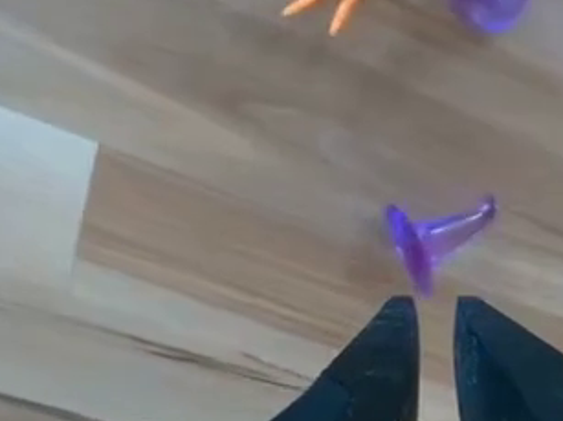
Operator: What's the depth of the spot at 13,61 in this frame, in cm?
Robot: Its depth is about 12.0 cm.
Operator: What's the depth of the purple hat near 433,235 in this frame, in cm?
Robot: Its depth is about 12.4 cm.
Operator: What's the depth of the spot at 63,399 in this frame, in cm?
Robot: Its depth is about 17.4 cm.
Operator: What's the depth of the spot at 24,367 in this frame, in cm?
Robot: Its depth is about 16.9 cm.
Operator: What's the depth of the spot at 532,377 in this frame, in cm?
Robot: Its depth is about 6.9 cm.
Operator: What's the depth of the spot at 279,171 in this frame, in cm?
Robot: Its depth is about 12.2 cm.
